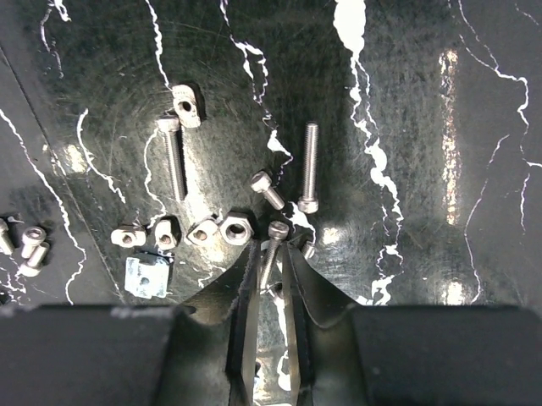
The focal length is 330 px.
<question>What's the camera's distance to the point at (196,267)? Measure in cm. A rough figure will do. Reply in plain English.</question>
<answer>The depth of the point at (196,267) is 16 centimeters.</answer>
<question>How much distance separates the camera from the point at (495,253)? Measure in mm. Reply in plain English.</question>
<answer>The point at (495,253) is at a depth of 150 millimeters.</answer>
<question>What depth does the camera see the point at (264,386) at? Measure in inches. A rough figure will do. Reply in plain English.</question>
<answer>The point at (264,386) appears at a camera distance of 8 inches.</answer>
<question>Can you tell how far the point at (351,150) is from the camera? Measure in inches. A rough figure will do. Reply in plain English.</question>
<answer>Relative to the camera, the point at (351,150) sits at a depth of 5 inches.</answer>
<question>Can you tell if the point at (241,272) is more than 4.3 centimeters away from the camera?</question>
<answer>Yes.</answer>
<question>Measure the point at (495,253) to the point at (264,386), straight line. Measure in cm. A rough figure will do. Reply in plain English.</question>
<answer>A straight line from the point at (495,253) to the point at (264,386) would be 14 centimeters long.</answer>
